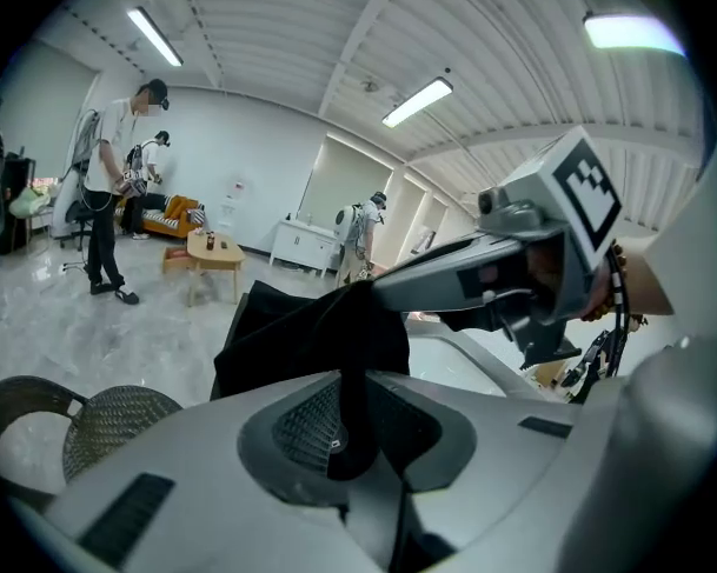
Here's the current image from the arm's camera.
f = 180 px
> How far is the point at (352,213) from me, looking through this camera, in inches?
82.6 in or so.
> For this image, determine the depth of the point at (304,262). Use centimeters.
Somewhere near 305.3 cm.
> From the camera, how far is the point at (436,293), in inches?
Somewhere near 4.4 in.
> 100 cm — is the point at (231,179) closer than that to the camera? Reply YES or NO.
NO.
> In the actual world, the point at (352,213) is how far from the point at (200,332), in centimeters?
approx 197.3 cm
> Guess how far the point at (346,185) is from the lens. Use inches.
The point at (346,185) sits about 129.2 in away.
